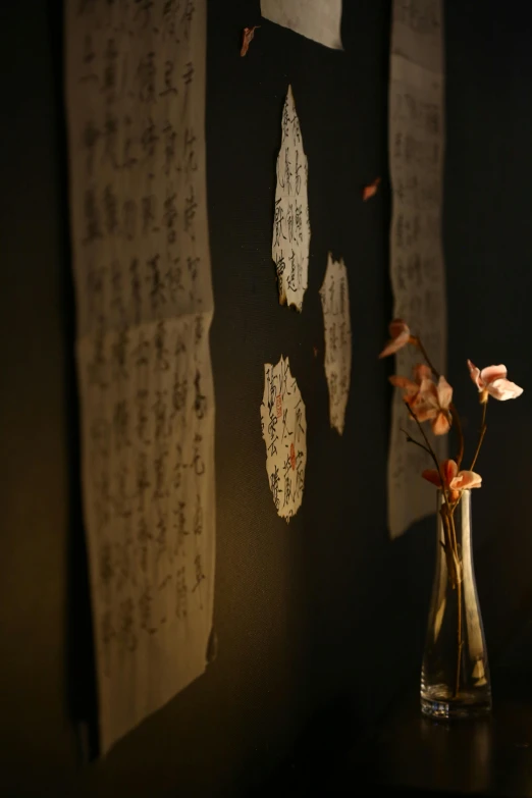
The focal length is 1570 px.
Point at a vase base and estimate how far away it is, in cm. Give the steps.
Location: (455, 705)
Edge pixels: (421, 703), (490, 706)
Apparent span = √((490 - 421)² + (706 - 703)²) = 69 px
Real span ≈ 6.2 cm
Distance = focal length · real span / apparent span = 1570 · 6.2 / 69 = 141.1 cm
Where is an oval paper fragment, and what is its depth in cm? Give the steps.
Location: (291, 212)
Edge pixels: (289, 86), (291, 304)
Apparent span = √((291 - 289)² + (304 - 86)²) = 218 px
Real span ≈ 18.5 cm
Distance = focal length · real span / apparent span = 1570 · 18.5 / 218 = 133.2 cm
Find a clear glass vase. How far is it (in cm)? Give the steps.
Location: (456, 623)
Edge pixels: (447, 492), (456, 716)
Apparent span = √((456 - 447)² + (716 - 492)²) = 224 px
Real span ≈ 20.1 cm
Distance = focal length · real span / apparent span = 1570 · 20.1 / 224 = 140.9 cm
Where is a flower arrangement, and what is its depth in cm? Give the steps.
Location: (446, 472)
Edge pixels: (401, 319), (459, 698)
Apparent span = √((459 - 401)² + (698 - 319)²) = 383 px
Real span ≈ 34.2 cm
Distance = focal length · real span / apparent span = 1570 · 34.2 / 383 = 140.2 cm
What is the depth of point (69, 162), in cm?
103.8
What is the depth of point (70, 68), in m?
1.035
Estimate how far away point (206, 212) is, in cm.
118.9
